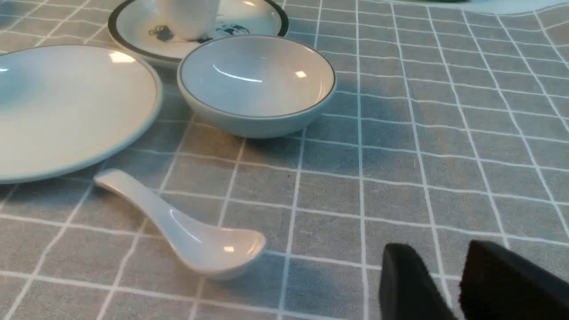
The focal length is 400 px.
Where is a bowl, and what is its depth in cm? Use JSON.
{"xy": [258, 80], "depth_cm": 37.3}
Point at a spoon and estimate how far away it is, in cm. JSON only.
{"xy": [216, 250], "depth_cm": 25.2}
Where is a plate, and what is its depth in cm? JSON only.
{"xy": [82, 91], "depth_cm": 35.6}
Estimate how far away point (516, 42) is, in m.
0.503
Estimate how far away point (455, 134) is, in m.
0.362
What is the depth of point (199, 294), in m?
0.236
